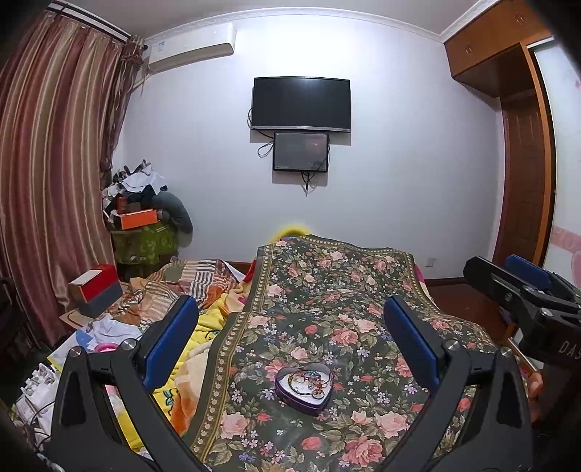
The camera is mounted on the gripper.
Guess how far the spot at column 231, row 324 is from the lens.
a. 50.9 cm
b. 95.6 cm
a. 50.9 cm
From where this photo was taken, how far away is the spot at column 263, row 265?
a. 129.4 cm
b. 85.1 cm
b. 85.1 cm
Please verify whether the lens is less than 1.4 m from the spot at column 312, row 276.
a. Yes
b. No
a. Yes
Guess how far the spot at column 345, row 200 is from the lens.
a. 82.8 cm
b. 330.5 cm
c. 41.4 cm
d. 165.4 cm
d. 165.4 cm
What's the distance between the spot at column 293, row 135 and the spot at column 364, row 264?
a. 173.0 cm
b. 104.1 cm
b. 104.1 cm
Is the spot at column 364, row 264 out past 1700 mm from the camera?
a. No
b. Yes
a. No
